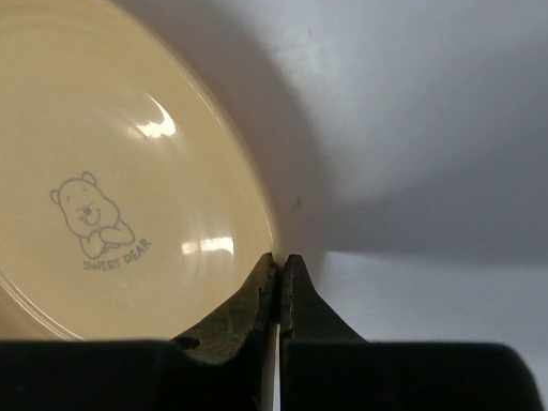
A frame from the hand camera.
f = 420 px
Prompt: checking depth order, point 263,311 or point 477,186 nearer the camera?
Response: Point 263,311.

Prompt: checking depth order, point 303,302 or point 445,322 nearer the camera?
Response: Point 303,302.

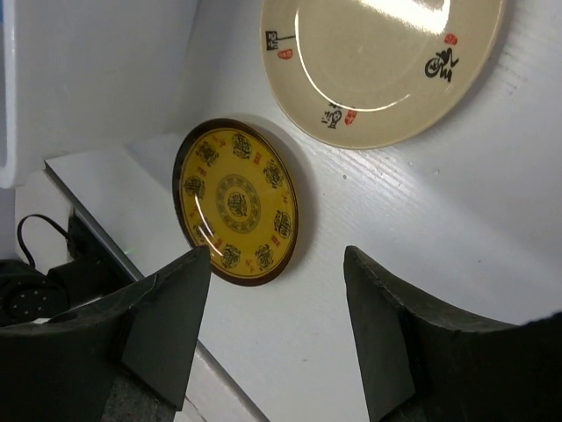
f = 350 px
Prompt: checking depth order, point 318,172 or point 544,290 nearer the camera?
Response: Point 544,290.

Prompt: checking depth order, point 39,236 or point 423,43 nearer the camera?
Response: Point 423,43.

